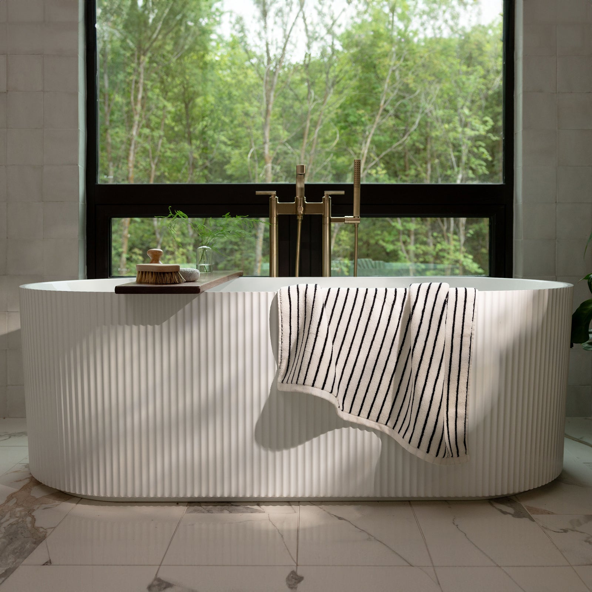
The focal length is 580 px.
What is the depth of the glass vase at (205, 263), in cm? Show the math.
Edge pixels: (204, 245), (204, 276)
True span parallel to the image plane ≈ 13.4 cm
Apparent span = 276 - 245 = 31 px
Distance from the camera = focal length * true span / apparent span = 580 * 13.4 / 31 = 250.7 cm
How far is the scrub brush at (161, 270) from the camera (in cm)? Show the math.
Edge pixels: (135, 280), (184, 280)
True span parallel to the image plane ≈ 13.8 cm
Apparent span = 184 - 135 = 49 px
Distance from the camera = focal length * true span / apparent span = 580 * 13.8 / 49 = 163.3 cm
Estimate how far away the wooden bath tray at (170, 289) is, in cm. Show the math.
Edge pixels: (114, 292), (242, 275)
True span parallel to the image plane ≈ 35.1 cm
Apparent span = sqrt((242 - 114)^2 + (292 - 275)^2) = 129 px
Distance from the camera = focal length * true span / apparent span = 580 * 35.1 / 129 = 157.8 cm
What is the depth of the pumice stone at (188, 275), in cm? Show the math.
Edge pixels: (179, 273), (200, 273)
True span parallel to the image plane ≈ 6.2 cm
Apparent span = 200 - 179 = 21 px
Distance from the camera = focal length * true span / apparent span = 580 * 6.2 / 21 = 171.2 cm
